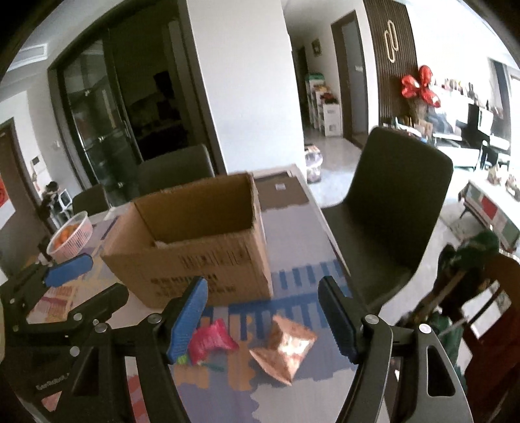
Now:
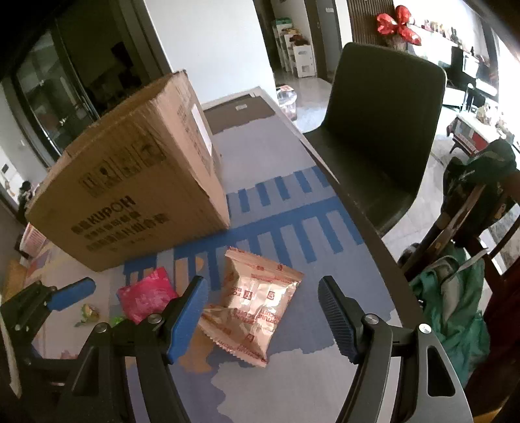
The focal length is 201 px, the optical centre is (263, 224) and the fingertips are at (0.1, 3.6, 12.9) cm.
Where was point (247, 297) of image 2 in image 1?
[286, 345]
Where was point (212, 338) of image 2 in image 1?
[262, 367]
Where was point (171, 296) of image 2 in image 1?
[228, 340]
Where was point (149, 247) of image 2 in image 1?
[210, 302]
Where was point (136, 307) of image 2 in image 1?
[202, 344]
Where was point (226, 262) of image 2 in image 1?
[273, 323]
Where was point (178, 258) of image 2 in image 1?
[232, 314]
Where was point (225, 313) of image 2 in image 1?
[274, 353]
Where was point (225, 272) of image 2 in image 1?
[272, 330]
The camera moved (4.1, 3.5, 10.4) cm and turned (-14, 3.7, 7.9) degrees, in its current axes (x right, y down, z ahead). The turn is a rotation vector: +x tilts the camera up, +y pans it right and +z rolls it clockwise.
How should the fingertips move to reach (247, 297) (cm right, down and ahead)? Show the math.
Same point in image 1: (286, 345)
Lens distortion: too large to triangulate
Depth by eye ≈ 13.0 cm
Right of the camera ≈ -1.1 cm
Down from the camera ≈ 5.0 cm
Offset = (right, down, depth) - fingertips = (-1.1, 5.0, 13.0) - (0.1, 3.6, 12.9) = (-1.2, 1.4, 0.1) cm
If I closed now, would that point be between the fingertips? maybe
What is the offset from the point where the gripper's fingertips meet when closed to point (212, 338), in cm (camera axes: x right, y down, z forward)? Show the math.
Same point in image 1: (262, 367)
Lens distortion: too large to triangulate
Depth by eye ≈ 12.1 cm
Right of the camera ≈ -3.5 cm
Down from the camera ≈ 8.0 cm
Offset = (right, down, depth) - fingertips = (-3.5, 8.0, 12.1) - (0.1, 3.6, 12.9) = (-3.6, 4.4, -0.8) cm
If I closed now, would that point be between the fingertips? no
